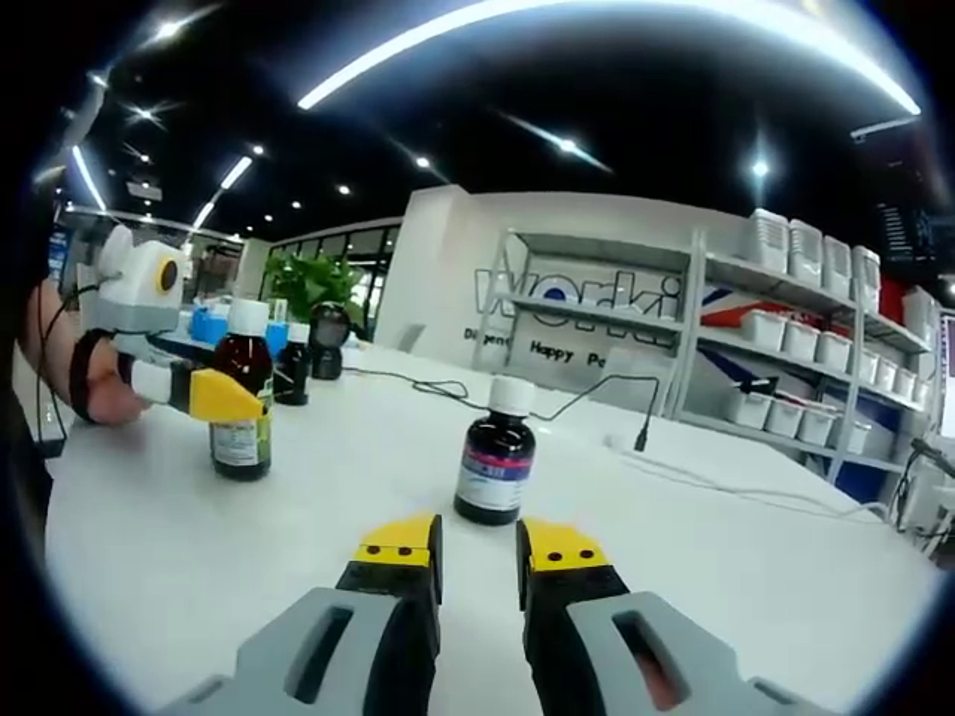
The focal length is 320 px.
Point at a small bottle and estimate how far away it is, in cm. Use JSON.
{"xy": [494, 472], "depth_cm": 18.8}
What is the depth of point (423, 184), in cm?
330.8
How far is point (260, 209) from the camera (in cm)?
413.6
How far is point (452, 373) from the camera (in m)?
1.012
